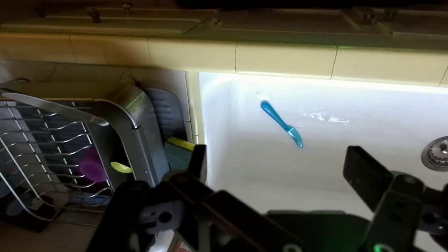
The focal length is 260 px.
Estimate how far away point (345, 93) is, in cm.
60.0
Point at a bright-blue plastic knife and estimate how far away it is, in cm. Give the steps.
Pixel: (281, 123)
Endpoints: (261, 100), (303, 144)
Apparent span = √((303 − 261)² + (144 − 100)²) = 61 px
Real span ≈ 16.9 cm
Depth = focal length × real span ÷ apparent span = 260 × 16.9 ÷ 61 = 72.0 cm
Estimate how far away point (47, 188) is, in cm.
66.3
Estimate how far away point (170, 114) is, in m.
0.467
